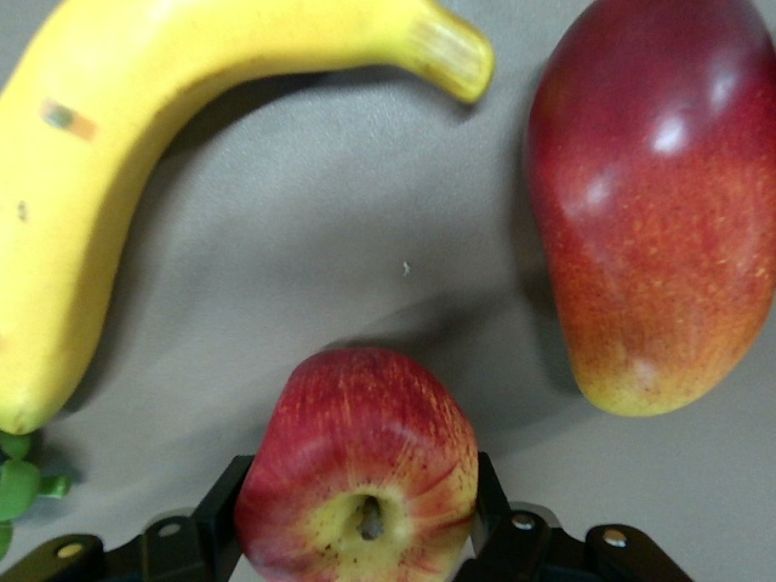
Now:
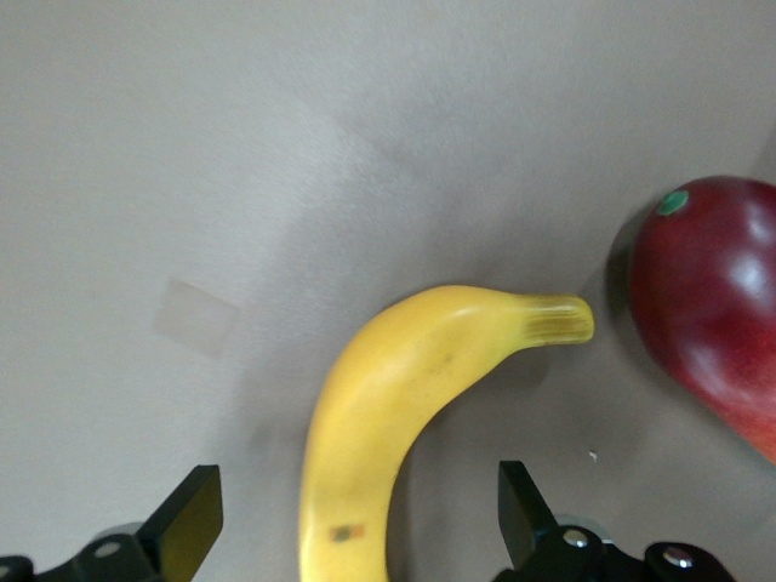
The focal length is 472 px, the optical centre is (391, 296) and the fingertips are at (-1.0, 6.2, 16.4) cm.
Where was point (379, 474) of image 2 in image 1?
[148, 72]
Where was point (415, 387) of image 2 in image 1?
out of view
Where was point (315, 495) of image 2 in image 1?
[47, 43]
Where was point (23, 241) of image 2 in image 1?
out of view
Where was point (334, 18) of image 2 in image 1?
out of view
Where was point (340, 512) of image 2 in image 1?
[71, 86]
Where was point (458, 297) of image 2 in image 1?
out of view
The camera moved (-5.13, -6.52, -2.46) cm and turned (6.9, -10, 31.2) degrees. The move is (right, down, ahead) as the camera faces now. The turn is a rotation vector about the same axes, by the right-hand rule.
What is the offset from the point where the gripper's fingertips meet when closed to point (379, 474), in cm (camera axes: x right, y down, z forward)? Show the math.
Match in image 1: (148, 72)
Lens distortion: small
Corrected for the turn = (148, 72) rotated by (-6.9, 10, -31.2) degrees = (191, 268)
Shift in y = 268 - 474 = -206 px
Pixels from centre = 268 - 296 = -28 px
Depth = (focal length · move down - pixels from centre · move ahead) / shift = (472 · (-6.52) - (-28) · (-2.46)) / (-206) = (-3077.44 - 68.88) / (-206) = -3146.32 / (-206) = 15.3 cm
Right of the camera = (x - centre x) · depth / focal length = (379 - 391) · 15.3 / 472 = -0.4 cm
Down from the camera = (y - centre y) · depth / focal length = (474 - 296) · 15.3 / 472 = 5.8 cm
Offset = (right, down, depth) - fingertips = (-0.4, 5.8, 15.3) - (-1.0, 6.2, 16.4) = (0.6, -0.4, -1.1) cm
Between the fingers? yes
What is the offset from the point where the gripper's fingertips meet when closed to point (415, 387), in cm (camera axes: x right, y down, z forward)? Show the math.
Match in image 1: out of view, so can't triangulate
Depth by eye ≈ 15.0 cm
Right of the camera = (x - centre x) · depth / focal length = (415 - 391) · 15.0 / 472 = 0.8 cm
Down from the camera = (y - centre y) · depth / focal length = (387 - 296) · 15.0 / 472 = 2.9 cm
Offset = (right, down, depth) - fingertips = (0.8, 2.9, 15.0) - (-1.0, 6.2, 16.4) = (1.8, -3.3, -1.4) cm
Between the fingers? no
